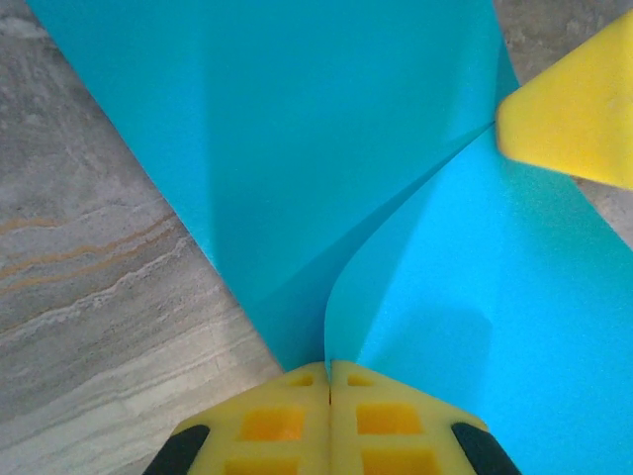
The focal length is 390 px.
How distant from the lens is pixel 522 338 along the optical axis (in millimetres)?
111

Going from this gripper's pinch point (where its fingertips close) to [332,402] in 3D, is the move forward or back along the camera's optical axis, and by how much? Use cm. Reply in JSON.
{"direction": "back", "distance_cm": 2.2}

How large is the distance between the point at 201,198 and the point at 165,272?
1.8 centimetres

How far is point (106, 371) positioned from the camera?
0.080 m

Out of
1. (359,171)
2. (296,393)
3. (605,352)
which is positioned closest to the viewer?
(296,393)

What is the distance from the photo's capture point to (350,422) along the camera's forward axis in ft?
0.211

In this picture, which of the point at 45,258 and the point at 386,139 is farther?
the point at 386,139

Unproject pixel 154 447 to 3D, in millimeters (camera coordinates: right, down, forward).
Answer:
(-36, 46, 83)

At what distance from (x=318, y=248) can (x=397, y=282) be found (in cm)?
2.2

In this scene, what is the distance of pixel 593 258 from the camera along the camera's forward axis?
11.5cm

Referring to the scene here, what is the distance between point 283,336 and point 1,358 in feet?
0.182

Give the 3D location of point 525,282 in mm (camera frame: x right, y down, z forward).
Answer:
(58, 13, 110)

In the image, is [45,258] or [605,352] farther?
[605,352]

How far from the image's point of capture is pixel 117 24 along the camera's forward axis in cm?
7.6

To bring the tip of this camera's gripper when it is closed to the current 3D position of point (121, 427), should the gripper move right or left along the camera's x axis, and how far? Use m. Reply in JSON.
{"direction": "left", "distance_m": 0.044}

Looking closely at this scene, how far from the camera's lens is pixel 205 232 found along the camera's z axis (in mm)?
84

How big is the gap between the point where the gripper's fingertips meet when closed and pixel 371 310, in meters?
0.021

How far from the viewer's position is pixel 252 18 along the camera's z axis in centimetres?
8.5

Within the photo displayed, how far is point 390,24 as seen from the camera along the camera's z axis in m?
0.095

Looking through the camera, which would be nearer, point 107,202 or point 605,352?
point 107,202

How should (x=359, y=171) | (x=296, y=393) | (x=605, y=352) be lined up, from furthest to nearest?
(x=605, y=352)
(x=359, y=171)
(x=296, y=393)

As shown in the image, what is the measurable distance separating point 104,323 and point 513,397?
0.357 feet

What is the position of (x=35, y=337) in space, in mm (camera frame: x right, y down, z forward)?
(-57, 20, 76)

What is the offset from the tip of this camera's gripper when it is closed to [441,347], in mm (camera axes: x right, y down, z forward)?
(31, -6, 10)

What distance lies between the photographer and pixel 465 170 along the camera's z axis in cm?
10.2

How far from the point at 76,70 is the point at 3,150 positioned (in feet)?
0.068
